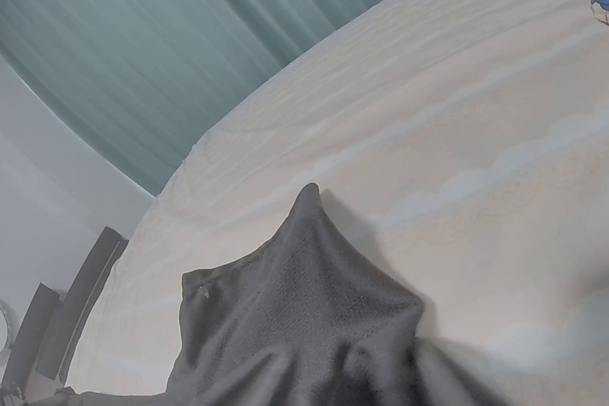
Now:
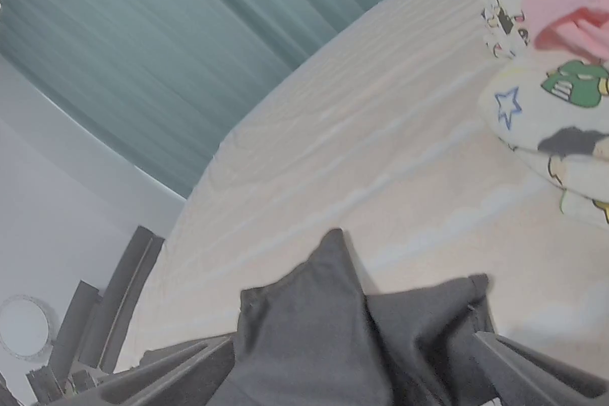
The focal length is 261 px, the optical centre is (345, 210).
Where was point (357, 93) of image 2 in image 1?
[367, 102]
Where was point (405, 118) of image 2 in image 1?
[492, 178]
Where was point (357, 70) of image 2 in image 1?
[365, 68]
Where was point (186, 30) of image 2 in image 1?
[169, 15]
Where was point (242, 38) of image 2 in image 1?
[229, 29]
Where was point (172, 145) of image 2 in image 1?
[146, 141]
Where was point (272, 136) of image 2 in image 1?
[238, 152]
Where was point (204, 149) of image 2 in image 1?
[180, 149]
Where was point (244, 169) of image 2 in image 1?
[199, 193]
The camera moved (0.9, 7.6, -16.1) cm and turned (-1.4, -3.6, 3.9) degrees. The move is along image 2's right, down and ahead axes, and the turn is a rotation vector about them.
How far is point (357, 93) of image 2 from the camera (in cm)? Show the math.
In image 1: (367, 102)
Lens distortion: small
Without the rotation = (367, 102) rotated by (1.4, 3.6, -3.9) degrees = (376, 92)
Parallax in x = 376 - 357 = 19 px
Pixels from centre = 376 - 345 = 31 px
Depth = (focal length * move right - pixels from centre * move ahead) / parallax = (261 * 0.9 - 31 * (-16.1)) / 19 = (234.9 - (-499.1)) / 19 = 734 / 19 = 38.6 cm
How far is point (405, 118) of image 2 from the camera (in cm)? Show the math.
In image 1: (492, 178)
Lens distortion: too large to triangulate
Depth ~ 26.7 cm
